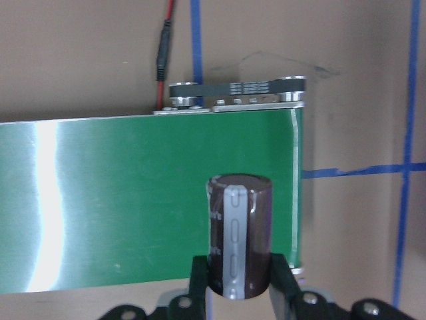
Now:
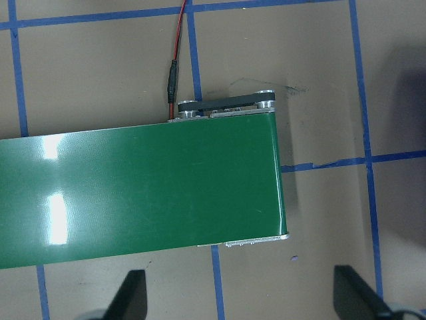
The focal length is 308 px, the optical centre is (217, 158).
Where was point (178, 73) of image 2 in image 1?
[171, 38]
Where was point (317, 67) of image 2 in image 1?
[359, 42]
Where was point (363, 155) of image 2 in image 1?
[400, 162]
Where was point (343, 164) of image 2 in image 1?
[375, 171]
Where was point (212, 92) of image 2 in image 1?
[216, 68]
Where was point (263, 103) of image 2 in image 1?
[288, 94]
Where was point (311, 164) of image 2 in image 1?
[336, 170]
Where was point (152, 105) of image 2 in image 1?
[135, 82]
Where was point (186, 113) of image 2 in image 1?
[180, 99]
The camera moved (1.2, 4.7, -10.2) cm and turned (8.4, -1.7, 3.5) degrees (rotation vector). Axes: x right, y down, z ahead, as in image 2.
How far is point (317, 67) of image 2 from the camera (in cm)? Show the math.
In image 1: (359, 42)
Lens distortion: small
Without the rotation = (359, 42) rotated by (-8.4, 1.7, -3.5) degrees = (358, 82)
Shift in x = 358 - 317 = 41 px
Pixels from centre = 358 - 217 = 141 px
Depth = (focal length * move right - pixels from centre * move ahead) / shift = (308 * 1.2 - 141 * (-10.2)) / 41 = (369.6 - (-1438.2)) / 41 = 1807.8 / 41 = 44.1 cm
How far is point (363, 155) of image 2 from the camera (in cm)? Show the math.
In image 1: (400, 162)
Lens distortion: small
Without the rotation = (400, 162) rotated by (-8.4, 1.7, -3.5) degrees = (416, 196)
Shift in x = 416 - 363 = 53 px
Pixels from centre = 416 - 217 = 199 px
Depth = (focal length * move right - pixels from centre * move ahead) / shift = (308 * 1.2 - 199 * (-10.2)) / 53 = (369.6 - (-2029.8)) / 53 = 2399.4 / 53 = 45.3 cm
